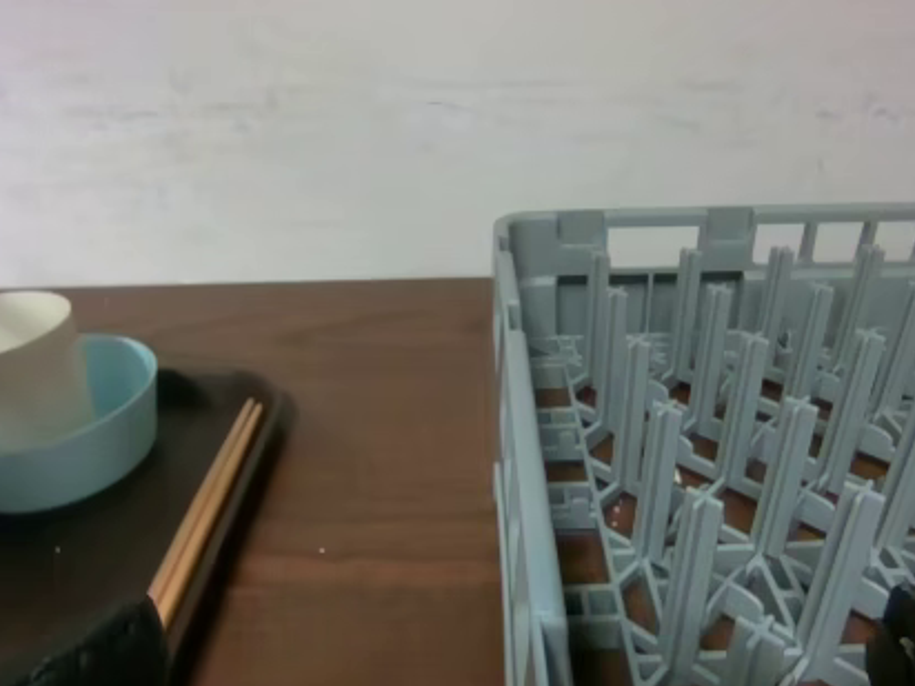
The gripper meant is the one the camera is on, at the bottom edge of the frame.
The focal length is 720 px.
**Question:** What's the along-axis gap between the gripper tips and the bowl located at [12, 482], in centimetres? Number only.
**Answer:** 21.9

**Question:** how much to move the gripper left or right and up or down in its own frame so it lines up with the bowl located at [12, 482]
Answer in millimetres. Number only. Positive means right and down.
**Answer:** -238, 110

